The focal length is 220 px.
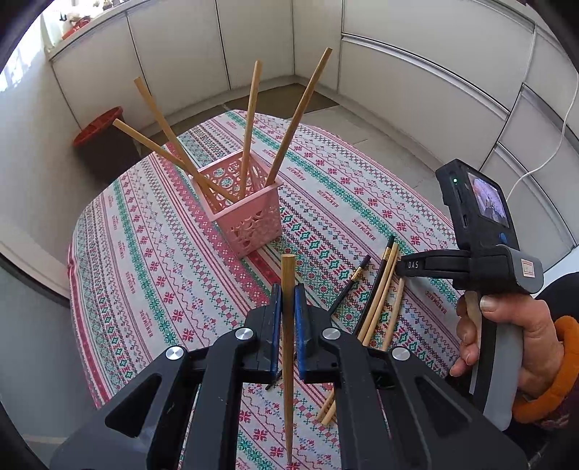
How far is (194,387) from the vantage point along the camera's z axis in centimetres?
6.3

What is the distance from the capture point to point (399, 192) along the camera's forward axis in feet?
1.072

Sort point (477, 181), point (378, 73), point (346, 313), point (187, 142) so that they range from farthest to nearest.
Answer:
point (378, 73) → point (187, 142) → point (346, 313) → point (477, 181)

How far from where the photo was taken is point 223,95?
100.8 cm

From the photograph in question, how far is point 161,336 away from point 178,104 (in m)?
1.115

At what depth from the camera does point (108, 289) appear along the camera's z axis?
0.254 metres

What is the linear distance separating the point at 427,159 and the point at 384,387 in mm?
904

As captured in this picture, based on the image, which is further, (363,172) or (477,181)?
(363,172)

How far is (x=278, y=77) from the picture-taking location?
1.067 meters

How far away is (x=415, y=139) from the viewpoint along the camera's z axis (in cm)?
68.8

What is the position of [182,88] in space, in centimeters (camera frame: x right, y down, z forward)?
(-52.5, -73.1, 82.8)

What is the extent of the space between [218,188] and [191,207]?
12.0 cm

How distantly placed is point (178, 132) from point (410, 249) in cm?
110.7

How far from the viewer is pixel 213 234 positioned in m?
0.300

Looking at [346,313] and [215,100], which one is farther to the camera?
[215,100]

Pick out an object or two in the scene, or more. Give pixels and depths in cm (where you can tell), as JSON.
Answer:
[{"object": "red stool", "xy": [98, 127]}, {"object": "pink basket", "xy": [250, 217], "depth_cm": 22.7}, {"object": "wooden chopstick", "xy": [288, 325], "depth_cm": 12.1}]

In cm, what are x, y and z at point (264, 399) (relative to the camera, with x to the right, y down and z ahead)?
(-2.7, 17.3, 19.0)

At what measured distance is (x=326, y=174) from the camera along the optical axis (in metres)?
0.352
